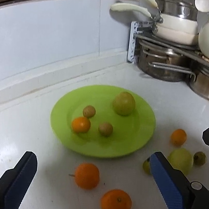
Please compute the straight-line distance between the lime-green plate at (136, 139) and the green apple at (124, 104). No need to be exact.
83 mm
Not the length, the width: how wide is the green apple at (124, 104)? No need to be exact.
51 mm
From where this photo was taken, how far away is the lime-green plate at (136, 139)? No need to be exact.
288 mm
